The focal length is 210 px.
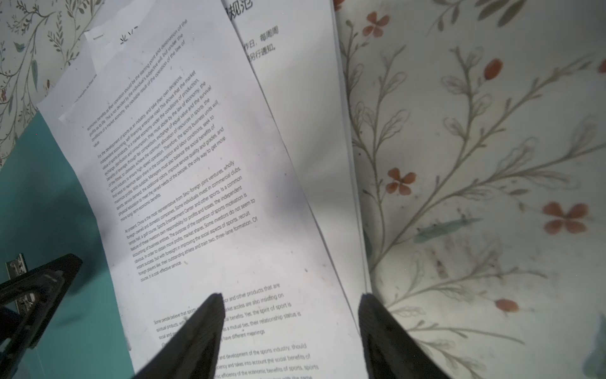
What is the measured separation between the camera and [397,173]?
11.0cm

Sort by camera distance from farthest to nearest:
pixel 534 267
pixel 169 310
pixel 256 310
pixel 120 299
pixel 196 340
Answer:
pixel 120 299 > pixel 169 310 > pixel 256 310 > pixel 534 267 > pixel 196 340

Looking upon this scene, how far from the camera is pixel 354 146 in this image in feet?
0.383

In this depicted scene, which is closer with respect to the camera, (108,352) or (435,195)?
(435,195)

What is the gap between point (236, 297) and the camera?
154 mm

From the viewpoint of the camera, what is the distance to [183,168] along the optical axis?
6.44 inches

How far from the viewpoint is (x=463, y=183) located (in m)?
0.099

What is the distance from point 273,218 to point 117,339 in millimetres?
224

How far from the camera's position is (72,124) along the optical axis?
213 mm

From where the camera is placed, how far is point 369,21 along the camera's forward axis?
4.30 inches

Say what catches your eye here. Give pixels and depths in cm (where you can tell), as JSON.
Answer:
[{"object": "folder", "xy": [49, 196], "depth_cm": 25.0}, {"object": "silver clip", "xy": [16, 262]}]

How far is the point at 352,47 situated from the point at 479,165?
0.269 ft

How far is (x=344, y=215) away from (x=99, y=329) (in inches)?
11.43

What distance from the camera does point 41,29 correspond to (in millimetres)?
232

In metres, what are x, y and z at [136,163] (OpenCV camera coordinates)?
(-0.135, -0.017, 0.185)

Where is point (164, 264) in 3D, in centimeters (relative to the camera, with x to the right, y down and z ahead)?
(-10.8, 6.4, 18.1)

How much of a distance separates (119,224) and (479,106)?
27.7 cm

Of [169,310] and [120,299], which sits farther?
[120,299]
